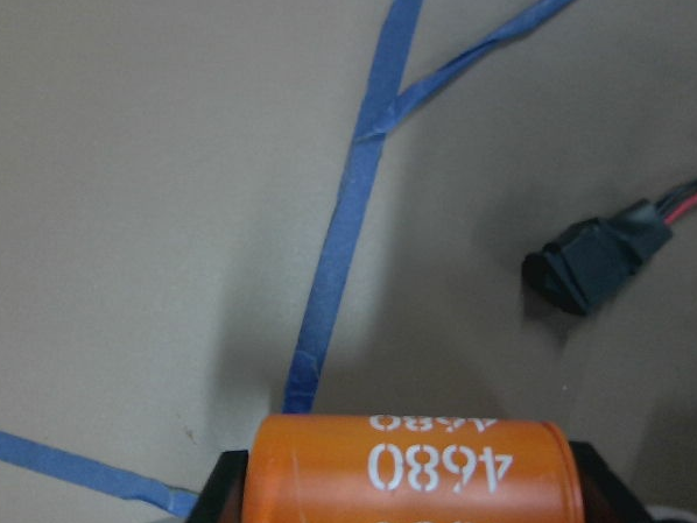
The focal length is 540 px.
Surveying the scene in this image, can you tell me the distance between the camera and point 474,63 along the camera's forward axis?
161 millimetres

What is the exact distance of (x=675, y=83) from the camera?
0.513 feet

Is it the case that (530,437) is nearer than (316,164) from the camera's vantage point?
Yes

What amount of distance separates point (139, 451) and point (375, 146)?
12.5 centimetres

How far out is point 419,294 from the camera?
0.167 m

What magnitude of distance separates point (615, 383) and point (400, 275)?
0.243 feet

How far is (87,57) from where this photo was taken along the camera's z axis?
17.1cm

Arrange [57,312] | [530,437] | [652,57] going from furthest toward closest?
1. [57,312]
2. [652,57]
3. [530,437]

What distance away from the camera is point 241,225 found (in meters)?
0.170

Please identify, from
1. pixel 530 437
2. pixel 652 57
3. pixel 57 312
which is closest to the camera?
pixel 530 437

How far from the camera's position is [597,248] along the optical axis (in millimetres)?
148

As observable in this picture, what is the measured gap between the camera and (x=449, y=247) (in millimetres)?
165

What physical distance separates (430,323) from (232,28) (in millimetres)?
109

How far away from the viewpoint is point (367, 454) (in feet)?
0.419

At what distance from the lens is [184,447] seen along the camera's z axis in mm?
176

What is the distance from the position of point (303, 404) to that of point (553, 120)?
116mm

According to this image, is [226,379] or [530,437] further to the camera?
[226,379]

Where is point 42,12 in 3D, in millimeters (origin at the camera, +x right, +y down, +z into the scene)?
(-95, -78, 171)

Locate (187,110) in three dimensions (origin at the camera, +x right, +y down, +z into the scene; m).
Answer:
(-0.050, -0.047, 0.169)

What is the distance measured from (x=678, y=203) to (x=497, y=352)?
0.069 meters

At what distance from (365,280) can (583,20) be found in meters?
0.100

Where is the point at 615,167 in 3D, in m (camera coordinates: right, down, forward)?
(0.079, -0.028, 0.159)

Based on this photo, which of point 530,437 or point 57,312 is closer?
point 530,437
